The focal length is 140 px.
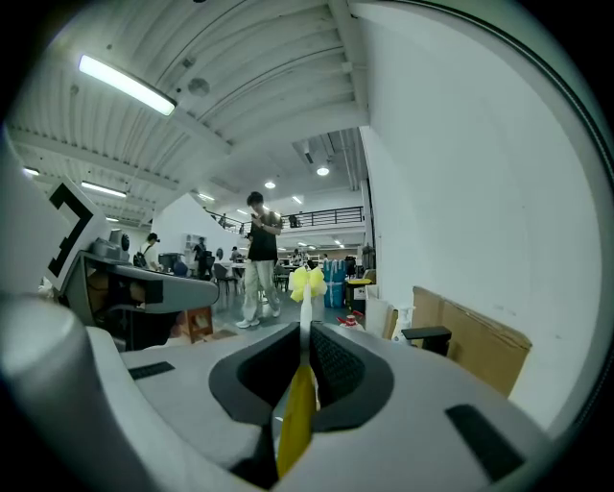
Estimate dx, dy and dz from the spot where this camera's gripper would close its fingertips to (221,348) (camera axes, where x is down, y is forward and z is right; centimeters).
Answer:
(-0.4, -4.8, -3.6)

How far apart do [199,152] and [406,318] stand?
10.289ft

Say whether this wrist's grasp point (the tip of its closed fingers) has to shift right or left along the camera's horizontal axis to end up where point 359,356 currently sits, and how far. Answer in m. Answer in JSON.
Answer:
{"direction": "right", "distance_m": 0.032}

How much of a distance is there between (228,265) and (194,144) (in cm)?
288.5

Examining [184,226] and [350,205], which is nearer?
[184,226]

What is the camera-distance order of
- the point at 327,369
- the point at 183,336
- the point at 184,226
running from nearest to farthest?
the point at 327,369
the point at 183,336
the point at 184,226

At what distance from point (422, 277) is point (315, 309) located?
239.4 cm

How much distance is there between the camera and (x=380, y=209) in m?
1.739

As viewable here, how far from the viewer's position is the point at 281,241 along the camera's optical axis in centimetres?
722.1

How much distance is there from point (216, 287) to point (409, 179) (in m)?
0.886

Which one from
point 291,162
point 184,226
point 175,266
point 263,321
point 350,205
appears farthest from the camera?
point 350,205

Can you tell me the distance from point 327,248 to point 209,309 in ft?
19.026

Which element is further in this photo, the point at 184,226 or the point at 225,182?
the point at 225,182

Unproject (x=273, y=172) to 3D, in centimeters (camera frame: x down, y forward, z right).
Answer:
(-333.9, 570.9, -139.6)

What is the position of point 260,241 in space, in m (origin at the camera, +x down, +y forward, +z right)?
(-0.117, 1.979, -0.646)

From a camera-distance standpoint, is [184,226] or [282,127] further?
[184,226]

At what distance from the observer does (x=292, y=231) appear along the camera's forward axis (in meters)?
7.161

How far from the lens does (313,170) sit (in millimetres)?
5926

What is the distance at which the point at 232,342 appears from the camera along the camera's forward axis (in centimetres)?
6.6

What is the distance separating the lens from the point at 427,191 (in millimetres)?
438

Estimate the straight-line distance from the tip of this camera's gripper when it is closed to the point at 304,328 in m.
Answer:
0.010

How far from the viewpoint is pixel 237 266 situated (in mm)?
3476

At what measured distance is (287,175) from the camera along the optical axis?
602.8cm

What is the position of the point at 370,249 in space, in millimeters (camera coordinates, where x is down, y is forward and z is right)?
(-24, 5103, 2395)

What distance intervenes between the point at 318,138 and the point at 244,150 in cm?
374.3

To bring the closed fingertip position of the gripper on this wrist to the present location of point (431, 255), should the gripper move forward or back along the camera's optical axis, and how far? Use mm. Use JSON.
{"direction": "forward", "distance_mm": 342}

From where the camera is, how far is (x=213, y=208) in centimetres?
605.5
